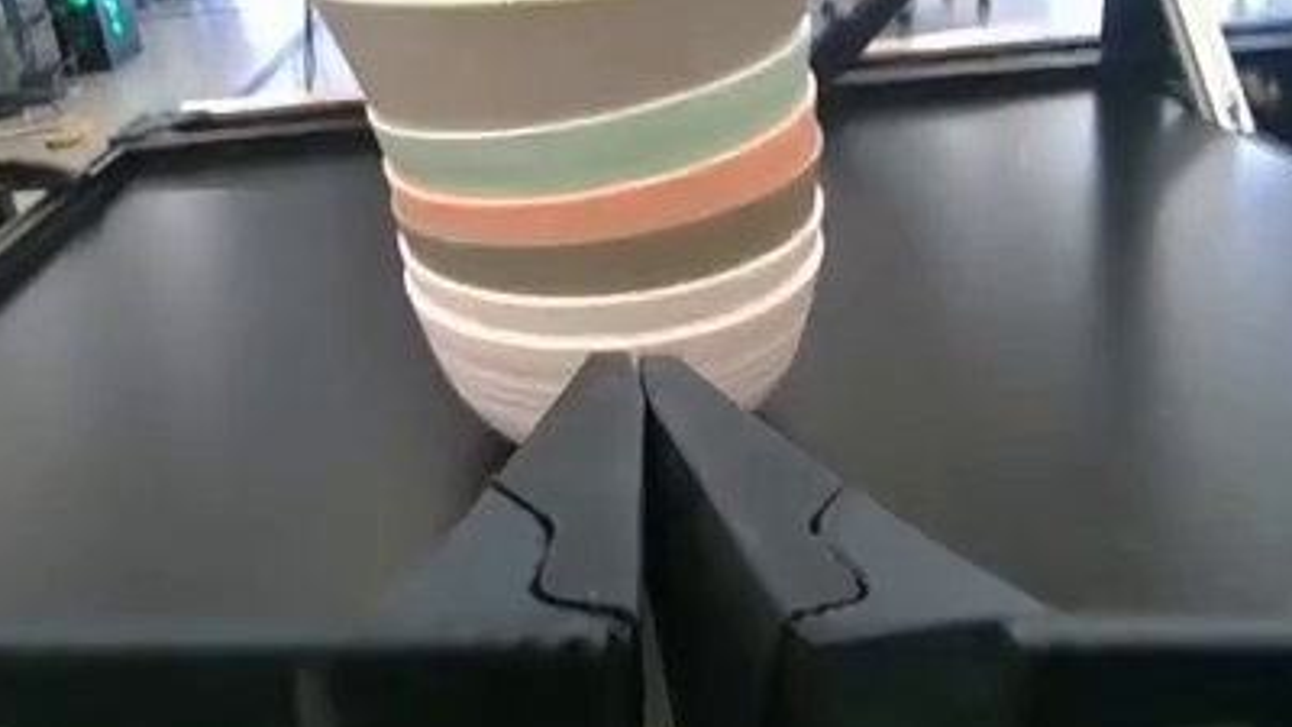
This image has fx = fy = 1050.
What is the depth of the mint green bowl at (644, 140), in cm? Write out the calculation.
Physical span ≈ 12.9 cm
Edges: (399, 169), (804, 87)
Span in pixels = √((804 − 399)² + (169 − 87)²) = 413 px
Distance = focal length × physical span ÷ span in pixels = 1050 × 12.9 ÷ 413 = 32.8 cm
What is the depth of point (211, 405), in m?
0.466
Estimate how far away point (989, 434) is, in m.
0.386
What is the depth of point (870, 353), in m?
0.443
